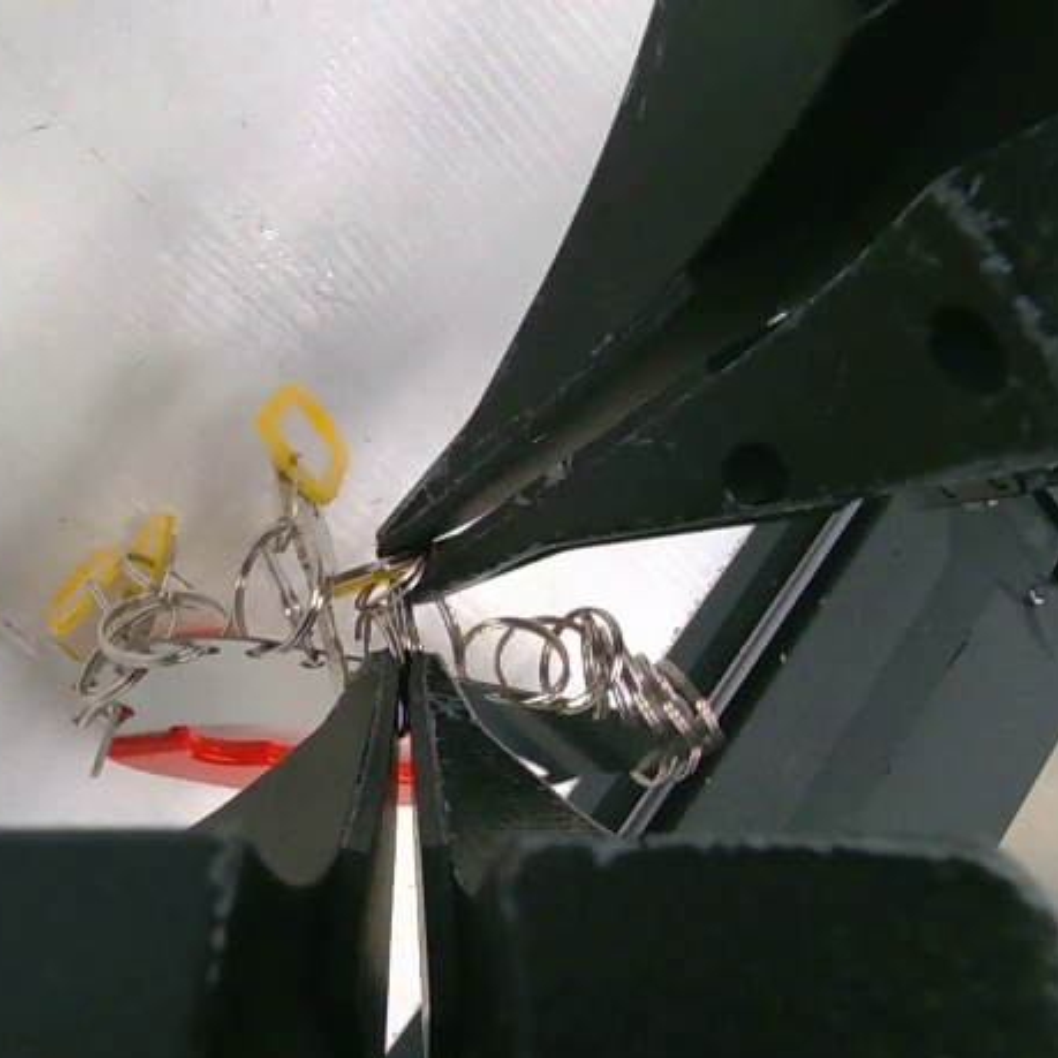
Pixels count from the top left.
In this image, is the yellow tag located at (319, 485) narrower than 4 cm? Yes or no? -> yes
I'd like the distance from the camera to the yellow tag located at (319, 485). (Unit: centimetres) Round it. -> 23 cm
